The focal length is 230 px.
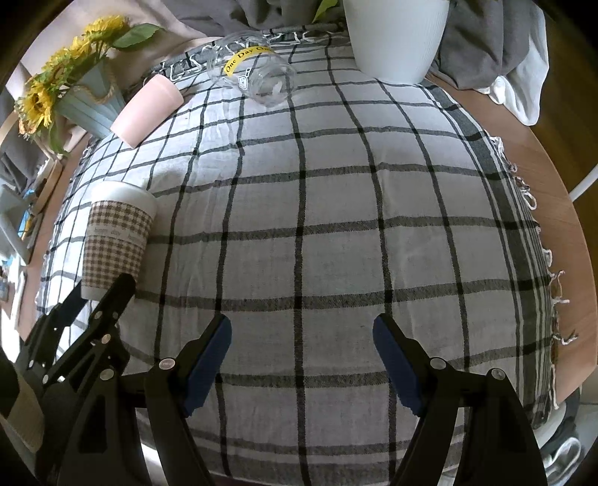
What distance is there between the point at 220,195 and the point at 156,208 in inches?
2.47

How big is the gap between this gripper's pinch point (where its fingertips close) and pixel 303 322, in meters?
0.019

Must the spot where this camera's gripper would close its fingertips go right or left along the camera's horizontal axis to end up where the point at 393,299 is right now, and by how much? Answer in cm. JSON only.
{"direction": "right", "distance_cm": 6.0}

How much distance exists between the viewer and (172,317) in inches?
6.21

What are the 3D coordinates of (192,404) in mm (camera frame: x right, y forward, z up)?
(-38, 61, -51)

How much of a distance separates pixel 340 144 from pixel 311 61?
0.748 ft

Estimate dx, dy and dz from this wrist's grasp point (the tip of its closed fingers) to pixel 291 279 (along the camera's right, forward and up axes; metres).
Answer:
(-0.008, 0.028, 0.020)

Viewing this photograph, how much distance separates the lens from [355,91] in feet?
0.743

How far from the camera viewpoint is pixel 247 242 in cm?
17.1

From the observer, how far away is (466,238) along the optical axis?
0.151m

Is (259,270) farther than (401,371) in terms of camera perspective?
Yes

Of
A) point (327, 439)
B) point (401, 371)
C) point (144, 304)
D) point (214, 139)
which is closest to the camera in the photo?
point (401, 371)

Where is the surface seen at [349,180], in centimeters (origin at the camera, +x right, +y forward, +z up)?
(3.9, 17.9, 6.2)

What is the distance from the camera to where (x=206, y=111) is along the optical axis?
24.8 centimetres

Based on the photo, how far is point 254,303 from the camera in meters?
0.155

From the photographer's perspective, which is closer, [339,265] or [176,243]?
[339,265]

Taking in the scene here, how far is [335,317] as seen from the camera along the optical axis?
145 mm

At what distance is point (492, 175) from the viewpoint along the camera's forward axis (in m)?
0.165

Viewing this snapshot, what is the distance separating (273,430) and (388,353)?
10.1 cm

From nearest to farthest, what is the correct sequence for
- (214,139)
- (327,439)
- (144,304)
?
(327,439), (144,304), (214,139)

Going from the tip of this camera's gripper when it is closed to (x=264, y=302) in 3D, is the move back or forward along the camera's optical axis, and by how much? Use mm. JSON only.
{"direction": "forward", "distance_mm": 25}

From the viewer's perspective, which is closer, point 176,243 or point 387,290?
point 387,290

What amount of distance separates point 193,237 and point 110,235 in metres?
0.074

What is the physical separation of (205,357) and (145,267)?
14.8 centimetres

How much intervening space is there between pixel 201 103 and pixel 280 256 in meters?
0.276

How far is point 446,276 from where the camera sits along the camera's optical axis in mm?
143

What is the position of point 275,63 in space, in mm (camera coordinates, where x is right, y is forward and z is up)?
(-32, 203, 230)
